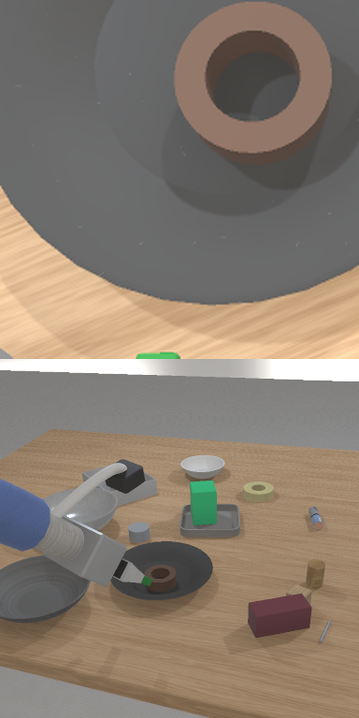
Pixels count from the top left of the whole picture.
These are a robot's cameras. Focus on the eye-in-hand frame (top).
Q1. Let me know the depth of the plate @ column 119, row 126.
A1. Approximately 23.1 cm.

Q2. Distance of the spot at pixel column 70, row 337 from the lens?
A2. Approximately 22.4 cm.

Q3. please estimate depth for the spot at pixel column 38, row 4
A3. Approximately 23.5 cm.

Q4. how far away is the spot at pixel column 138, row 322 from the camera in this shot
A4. Approximately 22.0 cm.

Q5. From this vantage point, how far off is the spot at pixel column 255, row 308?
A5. Approximately 21.1 cm.

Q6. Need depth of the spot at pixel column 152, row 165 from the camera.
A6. Approximately 22.5 cm.

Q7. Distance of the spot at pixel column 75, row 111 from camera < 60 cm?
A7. Yes.

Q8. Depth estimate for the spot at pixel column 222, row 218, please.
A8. Approximately 21.2 cm.

